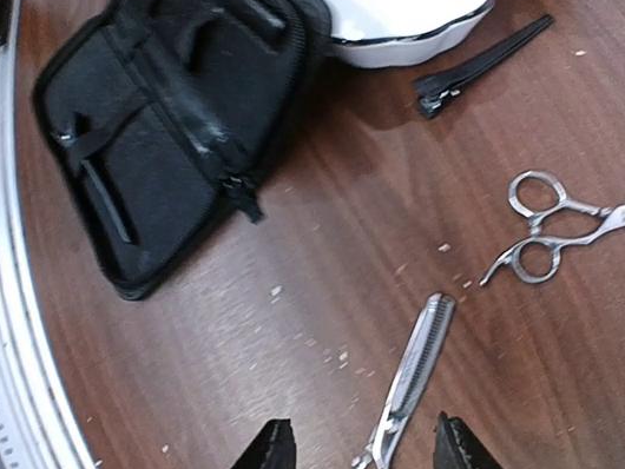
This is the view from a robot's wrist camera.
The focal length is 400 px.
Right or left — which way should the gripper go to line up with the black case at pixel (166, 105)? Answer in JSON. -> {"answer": "left"}
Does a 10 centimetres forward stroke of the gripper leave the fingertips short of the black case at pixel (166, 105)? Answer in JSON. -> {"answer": true}
